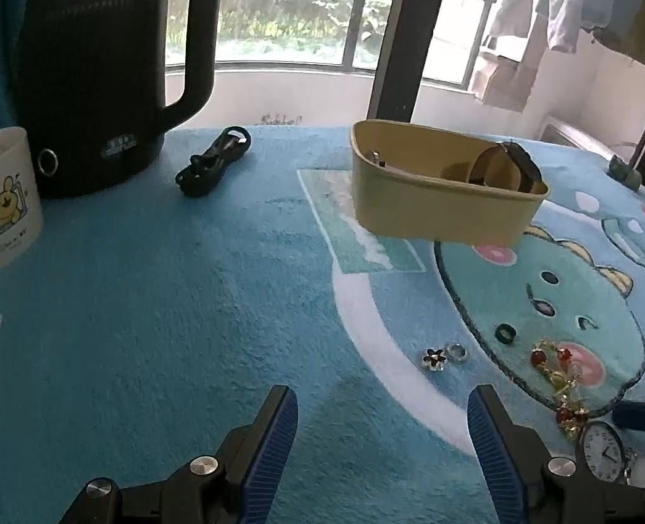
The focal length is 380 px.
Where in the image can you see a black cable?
(213, 161)

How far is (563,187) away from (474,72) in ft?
6.269

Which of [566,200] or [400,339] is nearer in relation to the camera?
[400,339]

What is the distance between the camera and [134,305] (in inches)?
7.87

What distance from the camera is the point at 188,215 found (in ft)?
0.900

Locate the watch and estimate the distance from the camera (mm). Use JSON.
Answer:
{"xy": [604, 447], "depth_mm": 141}

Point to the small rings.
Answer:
(432, 359)

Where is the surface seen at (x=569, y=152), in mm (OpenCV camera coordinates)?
(409, -198, 530)

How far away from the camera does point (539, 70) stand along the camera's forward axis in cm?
178.3

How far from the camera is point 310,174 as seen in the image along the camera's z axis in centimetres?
34.5

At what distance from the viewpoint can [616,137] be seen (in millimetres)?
1718

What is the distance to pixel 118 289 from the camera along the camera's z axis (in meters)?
0.208

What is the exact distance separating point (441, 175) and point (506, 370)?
220 mm

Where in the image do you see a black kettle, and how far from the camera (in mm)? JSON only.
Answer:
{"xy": [103, 62], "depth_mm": 235}

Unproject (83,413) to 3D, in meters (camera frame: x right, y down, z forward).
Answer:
(-0.116, 0.067, 0.144)

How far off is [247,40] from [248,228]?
176.9cm

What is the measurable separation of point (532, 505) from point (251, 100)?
75.81 inches

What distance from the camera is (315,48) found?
5.654ft

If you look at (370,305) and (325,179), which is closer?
(370,305)

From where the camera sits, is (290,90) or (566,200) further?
(290,90)

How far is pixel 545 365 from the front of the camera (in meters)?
0.189
